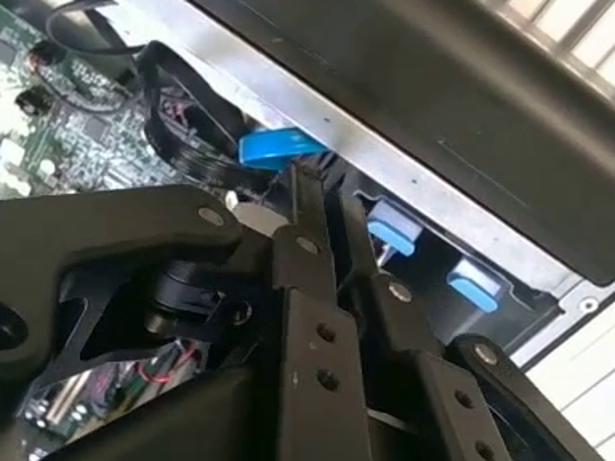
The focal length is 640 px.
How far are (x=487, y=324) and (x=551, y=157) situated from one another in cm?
7.1

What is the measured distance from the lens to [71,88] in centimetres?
33.5

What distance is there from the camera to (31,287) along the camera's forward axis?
76 mm

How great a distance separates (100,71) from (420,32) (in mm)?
229

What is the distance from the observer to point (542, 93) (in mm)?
156

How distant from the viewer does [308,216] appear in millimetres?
135

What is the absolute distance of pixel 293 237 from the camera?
0.123 metres

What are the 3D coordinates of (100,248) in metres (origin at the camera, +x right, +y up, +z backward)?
(-0.029, -0.003, -0.089)

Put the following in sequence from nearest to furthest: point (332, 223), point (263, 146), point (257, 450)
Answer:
point (257, 450) < point (332, 223) < point (263, 146)

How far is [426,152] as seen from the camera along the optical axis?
16.3 cm

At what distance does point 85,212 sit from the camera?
0.312 ft

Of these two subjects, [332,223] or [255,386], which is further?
[332,223]

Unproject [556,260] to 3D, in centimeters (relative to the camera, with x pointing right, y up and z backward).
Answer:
(6.7, -0.8, -17.3)

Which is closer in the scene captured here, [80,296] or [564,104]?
[80,296]

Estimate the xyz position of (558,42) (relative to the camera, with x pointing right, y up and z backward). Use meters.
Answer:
(0.116, 0.087, -0.295)

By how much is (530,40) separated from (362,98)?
44 mm

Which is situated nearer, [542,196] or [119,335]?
[119,335]

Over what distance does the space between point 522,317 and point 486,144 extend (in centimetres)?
6.6

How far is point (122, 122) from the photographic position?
339mm

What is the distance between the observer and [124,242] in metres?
0.093

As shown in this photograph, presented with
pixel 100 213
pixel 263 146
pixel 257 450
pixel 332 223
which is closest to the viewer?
pixel 257 450

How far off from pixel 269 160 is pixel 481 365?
0.095 meters
